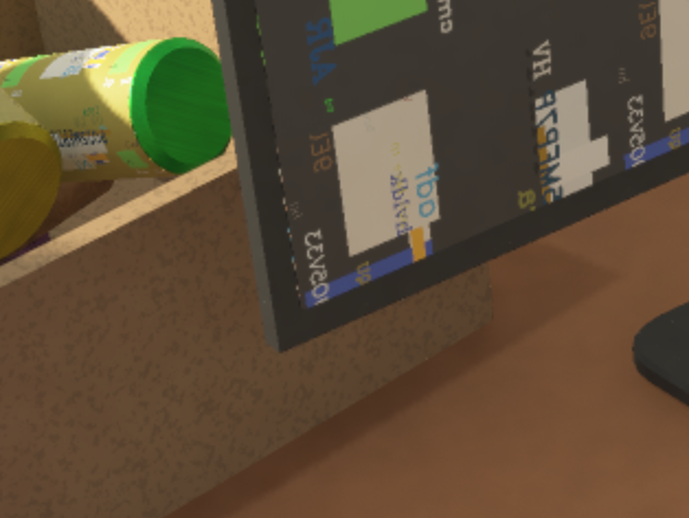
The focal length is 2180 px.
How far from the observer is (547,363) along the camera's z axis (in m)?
0.852

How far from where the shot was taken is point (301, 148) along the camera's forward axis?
0.618m

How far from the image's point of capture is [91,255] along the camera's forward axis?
2.402 ft

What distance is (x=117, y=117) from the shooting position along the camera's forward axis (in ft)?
2.721

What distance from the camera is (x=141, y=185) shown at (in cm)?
101.8

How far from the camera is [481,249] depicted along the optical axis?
670mm
